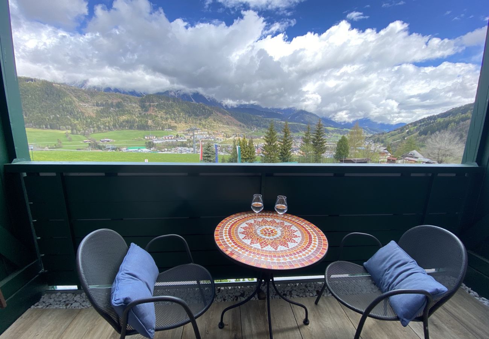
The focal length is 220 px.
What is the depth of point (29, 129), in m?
1.36
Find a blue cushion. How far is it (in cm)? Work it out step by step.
Pixel: (402, 278)
Edge pixels: (378, 250), (424, 307)
Size in the image = sqrt((424 - 378)^2 + (307 - 250)^2) = 73 px
Real size ≈ 36.0 cm
Depth = focal length * real size / size in the image = 220 * 36.0 / 73 = 108.5 cm
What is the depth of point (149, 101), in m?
1.60
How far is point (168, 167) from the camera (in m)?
1.33
